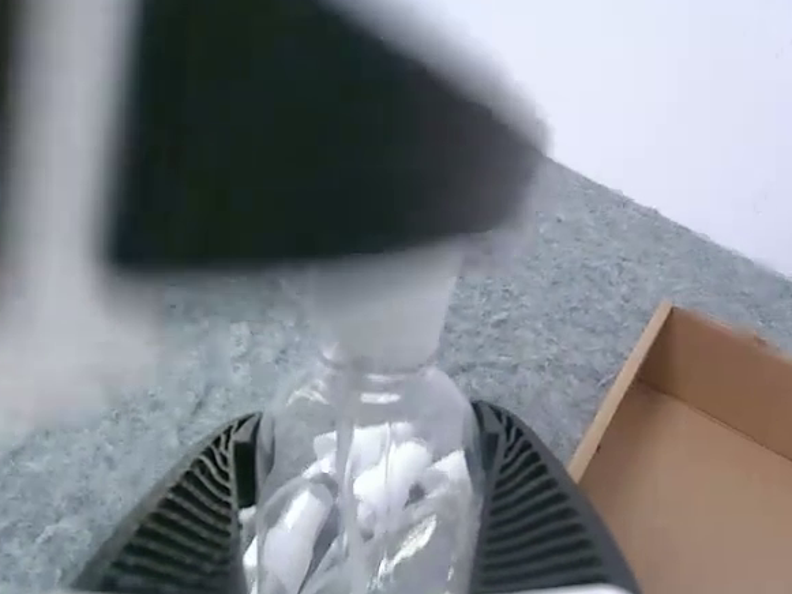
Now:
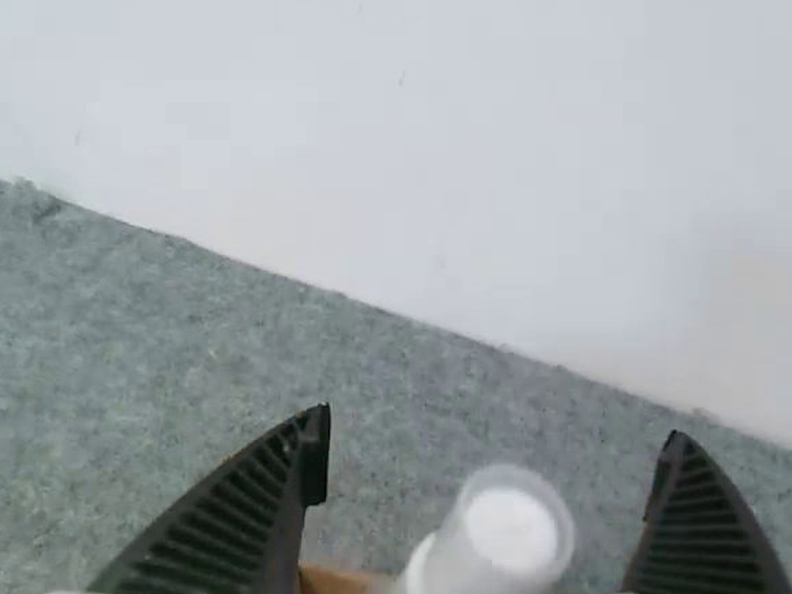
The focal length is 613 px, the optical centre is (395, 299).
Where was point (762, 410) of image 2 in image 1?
out of view
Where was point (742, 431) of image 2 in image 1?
out of view
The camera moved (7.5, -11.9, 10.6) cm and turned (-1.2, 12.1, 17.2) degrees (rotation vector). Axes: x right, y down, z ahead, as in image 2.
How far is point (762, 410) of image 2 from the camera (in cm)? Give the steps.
In image 1: out of view, so can't triangulate
Estimated depth: about 40.9 cm
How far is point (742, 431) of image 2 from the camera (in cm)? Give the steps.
In image 1: out of view, so can't triangulate
Estimated depth: about 42.0 cm
